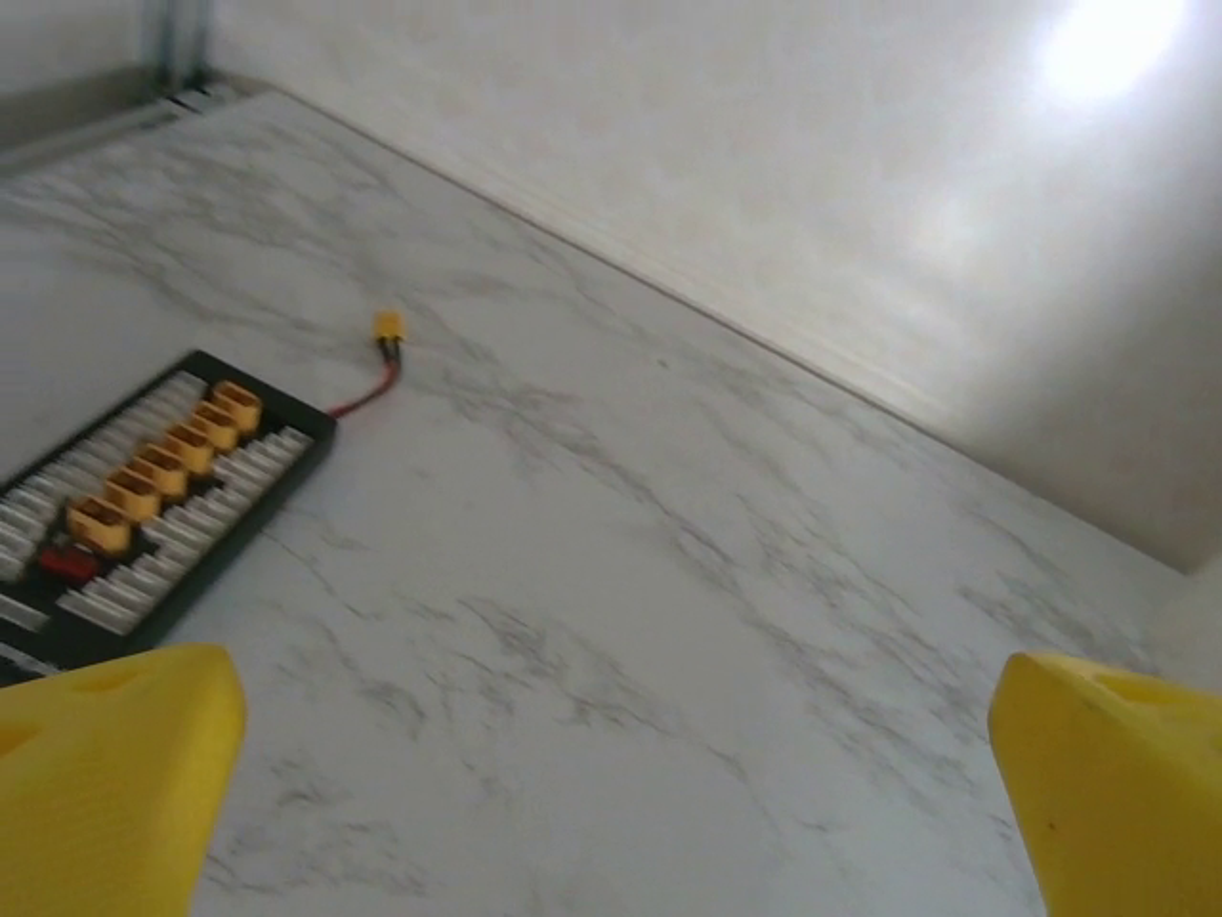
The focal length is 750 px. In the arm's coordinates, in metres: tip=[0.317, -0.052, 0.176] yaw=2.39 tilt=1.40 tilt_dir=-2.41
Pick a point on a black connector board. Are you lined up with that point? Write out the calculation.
Black connector board: at (136, 516)
Where the gripper would land, going straight down: below the picture
Offset right in the picture ≈ -0.105 m
Offset up in the picture ≈ 0.117 m
Picture right, in the arm's axes = (cos(yaw), sin(yaw)) = (cos(2.39), sin(2.39)) = (-0.731, 0.683)
Picture up, in the arm's axes = (-sin(yaw), cos(yaw)) = (-0.683, -0.731)
Move = offset right * picture right + offset up * picture up = -0.105 * (-0.731, 0.683) + 0.117 * (-0.683, -0.731) = (-0.003, -0.157) m
Target = tip + move = (0.317, -0.052) + (-0.003, -0.157) = (0.314, -0.209) m
Length of the move = sqrt((-0.003)^2 + (-0.157)^2) = 0.157 m
Lined up (within 0.02 m)? 0.157 >= 0.02, so no
